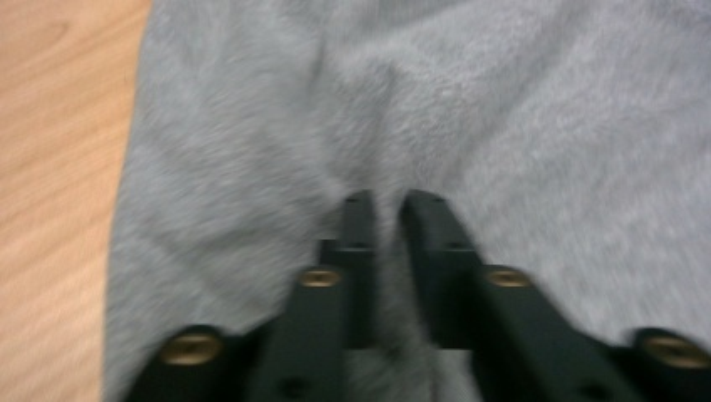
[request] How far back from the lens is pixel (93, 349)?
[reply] 0.098 meters
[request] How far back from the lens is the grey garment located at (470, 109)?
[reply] 0.119 meters
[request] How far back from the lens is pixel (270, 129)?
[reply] 0.113 meters
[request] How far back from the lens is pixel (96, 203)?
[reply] 0.120 meters
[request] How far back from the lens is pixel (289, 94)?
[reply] 0.124 meters
